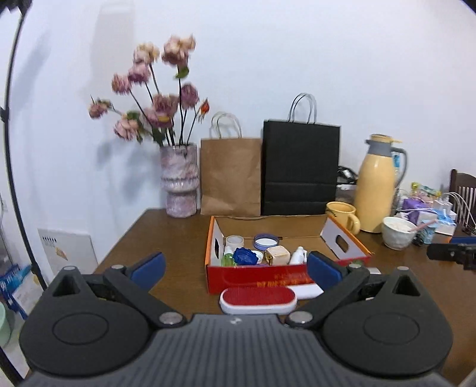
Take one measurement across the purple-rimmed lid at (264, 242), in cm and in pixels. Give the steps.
Actual size ≈ 6.7 cm
Endpoints: (253, 242), (278, 242)
Size in pixels = 278 − 253 = 25 px
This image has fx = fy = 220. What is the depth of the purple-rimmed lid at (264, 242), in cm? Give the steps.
Distance = focal length × actual size / size in pixels = 220 × 6.7 / 25 = 59.0 cm
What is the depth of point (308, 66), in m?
0.683
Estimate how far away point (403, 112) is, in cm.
72.4
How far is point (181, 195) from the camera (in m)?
0.713
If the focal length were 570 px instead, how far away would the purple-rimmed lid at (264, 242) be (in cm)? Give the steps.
Distance = focal length × actual size / size in pixels = 570 × 6.7 / 25 = 152.8 cm
